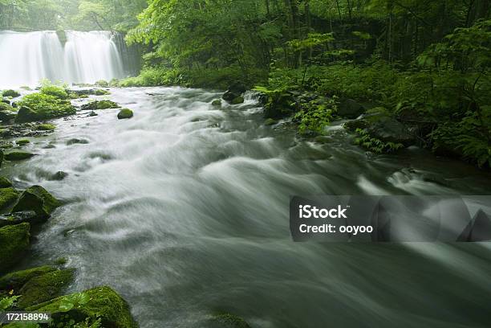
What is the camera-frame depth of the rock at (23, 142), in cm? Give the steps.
Edges: (15, 143), (29, 141)
Real size parallel to the image plane ≈ 35.7 cm
Size in pixels = √((29 - 15)² + (143 - 141)²) = 14 px
Focal length ≈ 290 px
Distance = focal length · real size / size in pixels = 290 · 35.7 / 14 = 739.5 cm
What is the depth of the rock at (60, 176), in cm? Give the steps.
Edges: (51, 175), (67, 175)
Real size parallel to the image plane ≈ 29.3 cm
Size in pixels = 67 - 51 = 16 px
Distance = focal length · real size / size in pixels = 290 · 29.3 / 16 = 531.1 cm
